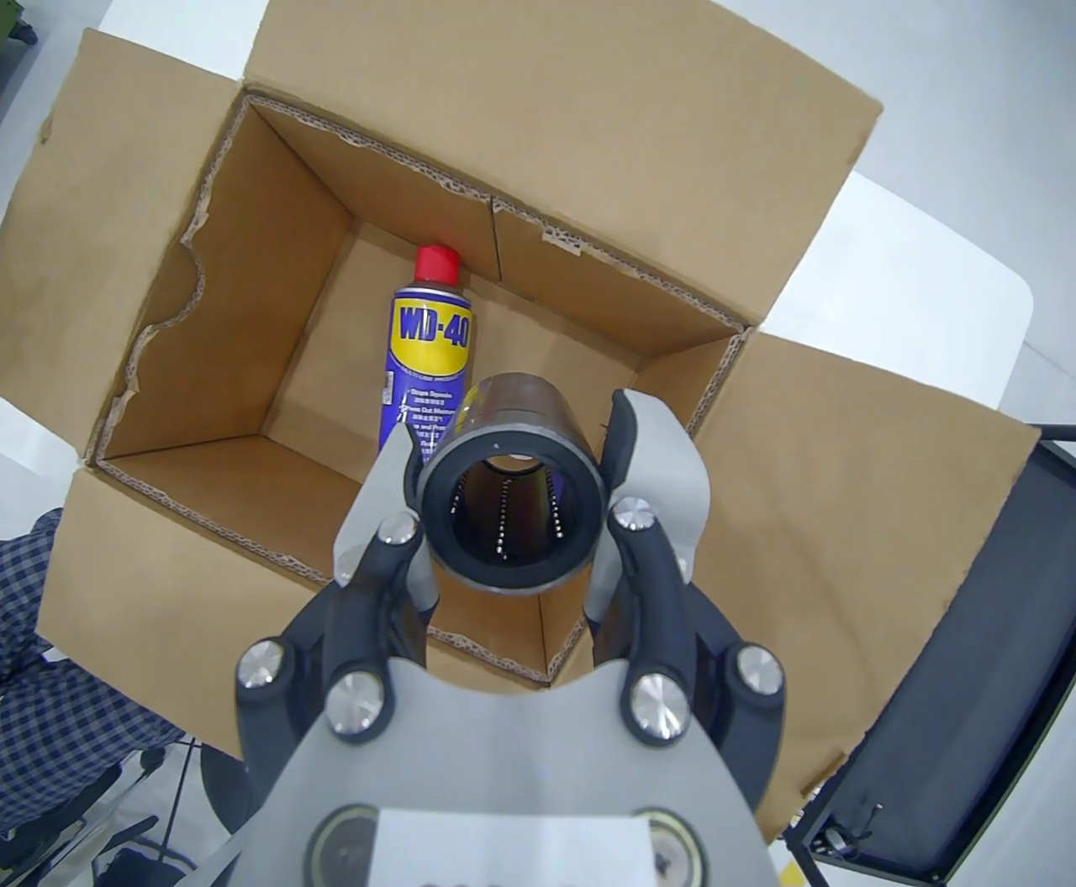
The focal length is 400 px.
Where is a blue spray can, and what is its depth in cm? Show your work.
Position in the image: (431, 322)
Opposite edges: (387, 348), (468, 356)
Apparent size = √((468 - 387)² + (356 - 348)²) = 81 px
True size ≈ 6.2 cm
Depth = focal length · true size / apparent size = 400 · 6.2 / 81 = 30.6 cm
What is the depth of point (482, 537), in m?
0.117
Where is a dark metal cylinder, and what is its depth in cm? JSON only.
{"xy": [509, 488], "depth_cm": 14.6}
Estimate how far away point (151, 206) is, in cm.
20.3
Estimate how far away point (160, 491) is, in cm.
22.2
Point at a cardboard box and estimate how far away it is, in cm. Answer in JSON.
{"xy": [629, 174], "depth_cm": 19.3}
